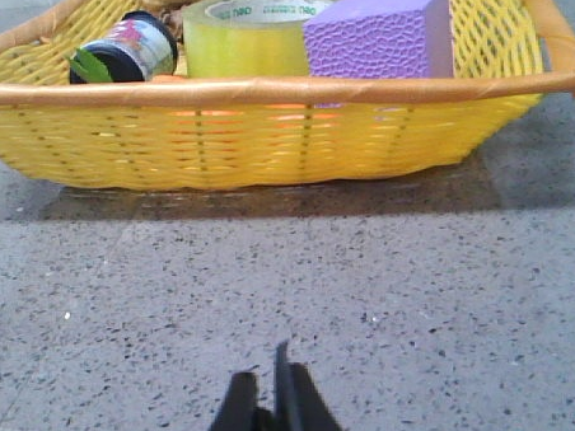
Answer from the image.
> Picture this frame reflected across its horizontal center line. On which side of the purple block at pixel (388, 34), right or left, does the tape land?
left
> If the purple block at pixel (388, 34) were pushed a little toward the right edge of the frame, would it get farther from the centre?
yes
